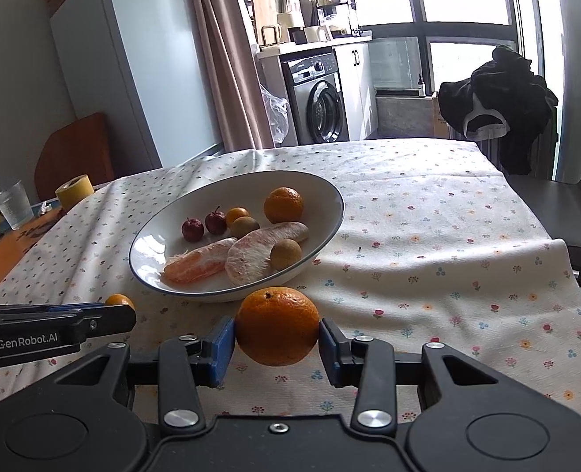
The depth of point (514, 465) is 1.4 in.
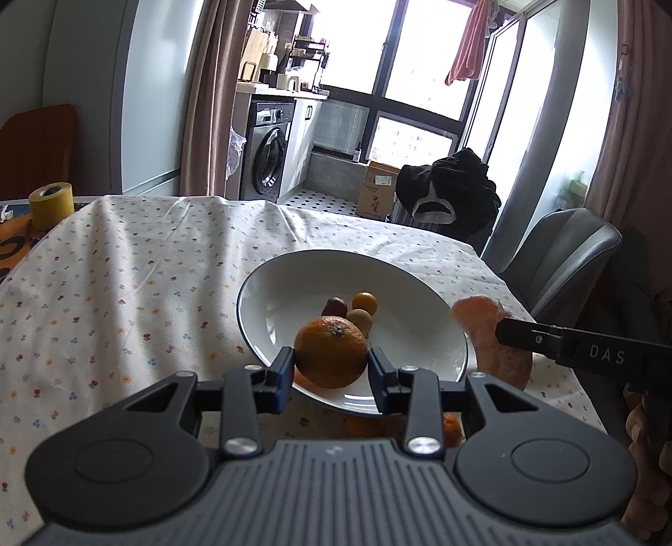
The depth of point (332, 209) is 99.5 in.
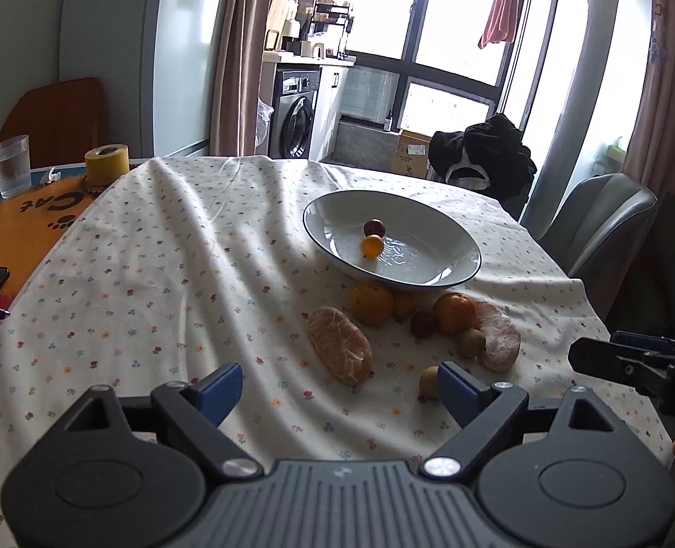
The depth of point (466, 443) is 2.6 in.
